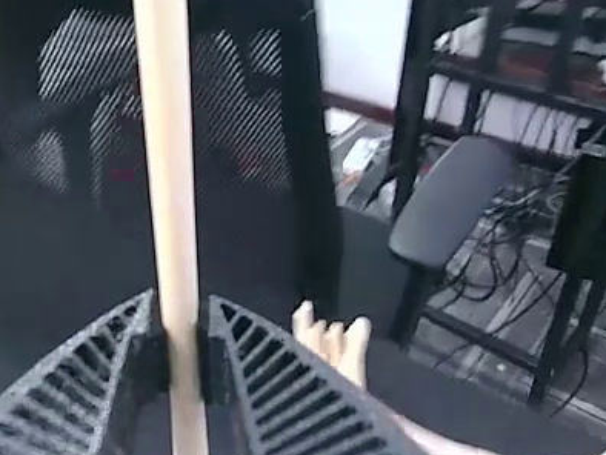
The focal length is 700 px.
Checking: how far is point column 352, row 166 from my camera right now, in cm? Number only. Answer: 216.8
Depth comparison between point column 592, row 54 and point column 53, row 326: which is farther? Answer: point column 592, row 54
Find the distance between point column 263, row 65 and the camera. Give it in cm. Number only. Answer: 44.1
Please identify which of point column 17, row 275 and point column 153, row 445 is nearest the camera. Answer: point column 153, row 445
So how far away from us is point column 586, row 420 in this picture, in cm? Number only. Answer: 139.4
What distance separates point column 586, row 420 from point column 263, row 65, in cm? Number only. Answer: 119.3
